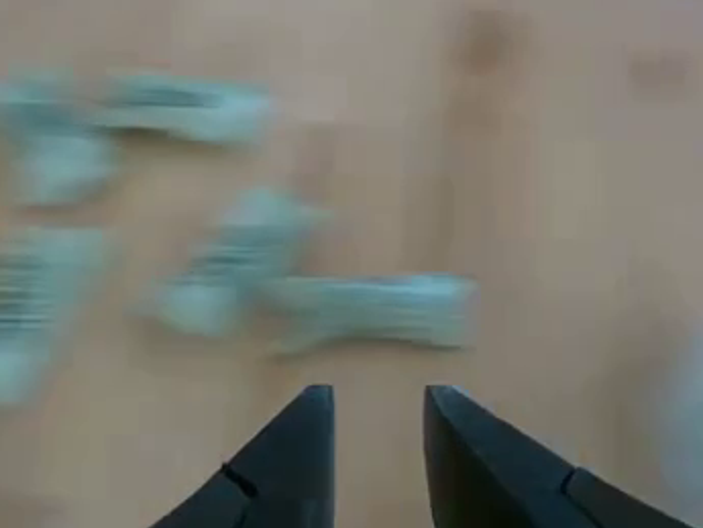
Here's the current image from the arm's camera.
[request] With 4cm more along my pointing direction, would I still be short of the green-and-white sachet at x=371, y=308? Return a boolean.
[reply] True
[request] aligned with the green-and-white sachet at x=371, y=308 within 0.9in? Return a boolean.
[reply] True
